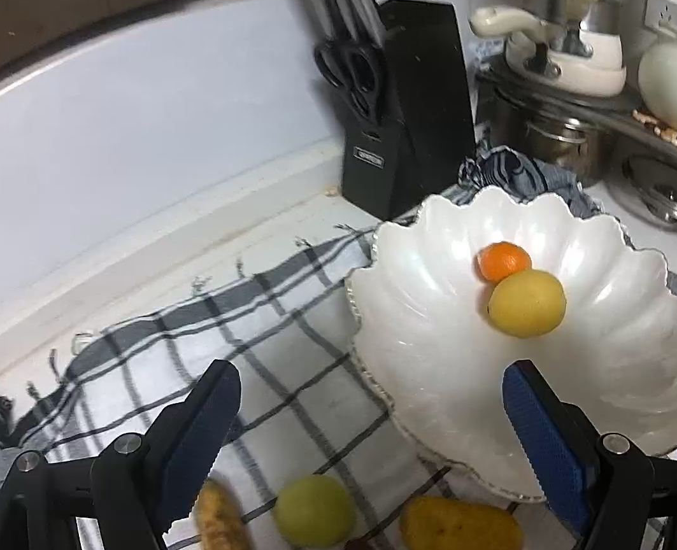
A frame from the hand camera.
**Question:** Distance, the surface at [553, 163] to the surface at [561, 423]? Report lengths in mm. Roughly is fine. Reply in plain English.
**Answer:** About 463 mm.

**Question:** Distance, the surface at [437, 281] to the surface at [484, 292]? Report lengths in mm. Roughly is fine. Reply in plain English.
**Answer:** About 44 mm.

**Question:** Distance, the surface at [167, 46] to the surface at [309, 164]? Report lengths in mm. Roughly is fine. Reply in plain English.
**Answer:** About 220 mm.

**Question:** Which object, the surface at [561, 423] or the surface at [437, 281], has more distance to the camera? Reply in plain English.
**Answer:** The surface at [437, 281], by depth.

